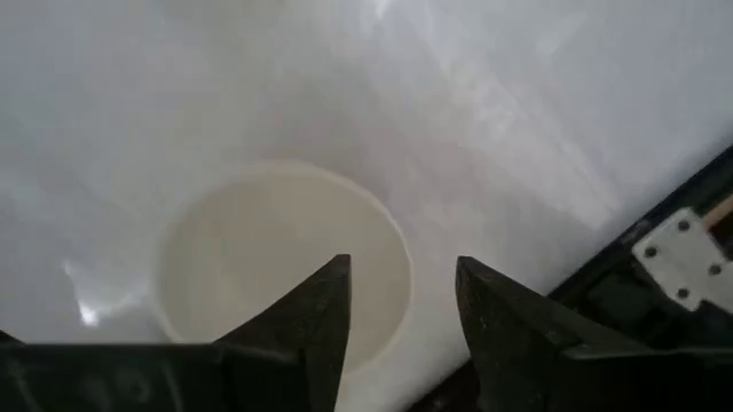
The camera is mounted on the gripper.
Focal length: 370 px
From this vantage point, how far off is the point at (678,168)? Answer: 29 centimetres
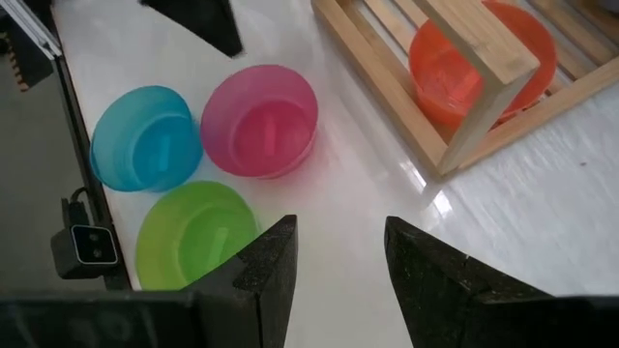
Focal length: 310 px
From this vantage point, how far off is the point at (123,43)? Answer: 46 centimetres
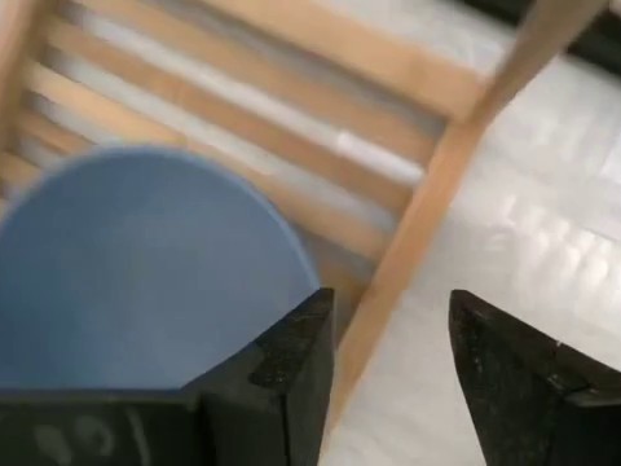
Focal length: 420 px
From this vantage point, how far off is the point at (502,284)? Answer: 20 centimetres
